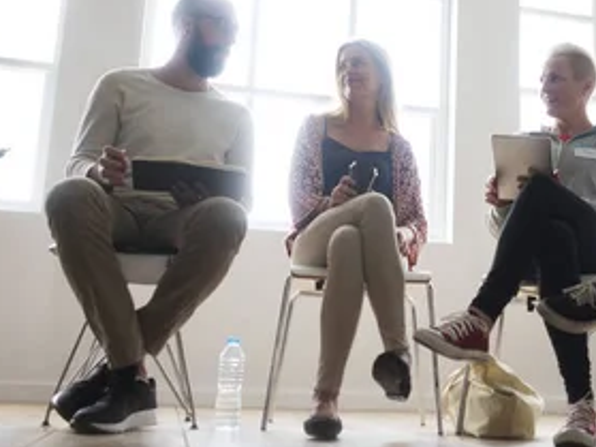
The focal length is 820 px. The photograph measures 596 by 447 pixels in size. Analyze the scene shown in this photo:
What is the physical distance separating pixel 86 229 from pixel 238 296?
1.99m

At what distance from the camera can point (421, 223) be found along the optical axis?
232cm

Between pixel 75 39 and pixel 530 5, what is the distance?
7.93ft

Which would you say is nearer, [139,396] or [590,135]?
[139,396]

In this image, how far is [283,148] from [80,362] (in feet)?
4.46

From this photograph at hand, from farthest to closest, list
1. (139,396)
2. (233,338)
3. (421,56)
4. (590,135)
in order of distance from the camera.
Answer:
(421,56) → (233,338) → (590,135) → (139,396)

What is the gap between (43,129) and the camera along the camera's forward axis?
160 inches

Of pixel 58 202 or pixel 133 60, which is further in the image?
pixel 133 60

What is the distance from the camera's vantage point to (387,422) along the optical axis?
108 inches

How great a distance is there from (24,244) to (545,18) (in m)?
2.95

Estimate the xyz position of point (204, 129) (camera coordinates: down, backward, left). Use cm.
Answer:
(-25, -226, 24)

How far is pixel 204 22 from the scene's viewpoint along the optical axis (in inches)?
91.3

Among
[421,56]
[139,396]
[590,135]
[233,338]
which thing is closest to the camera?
[139,396]

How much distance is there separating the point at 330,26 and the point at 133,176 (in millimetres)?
2631

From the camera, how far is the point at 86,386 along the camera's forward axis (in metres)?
1.89

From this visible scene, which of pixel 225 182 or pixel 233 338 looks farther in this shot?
pixel 233 338

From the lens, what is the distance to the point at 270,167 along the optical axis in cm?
412

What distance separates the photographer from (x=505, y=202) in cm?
201

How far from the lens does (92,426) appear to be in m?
1.71

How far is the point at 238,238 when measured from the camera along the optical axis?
199cm

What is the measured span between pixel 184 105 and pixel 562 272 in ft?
3.60

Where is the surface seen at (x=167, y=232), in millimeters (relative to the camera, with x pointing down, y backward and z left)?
(20, -2017, 301)

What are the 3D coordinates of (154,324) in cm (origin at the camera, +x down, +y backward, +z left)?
(23, -192, 31)
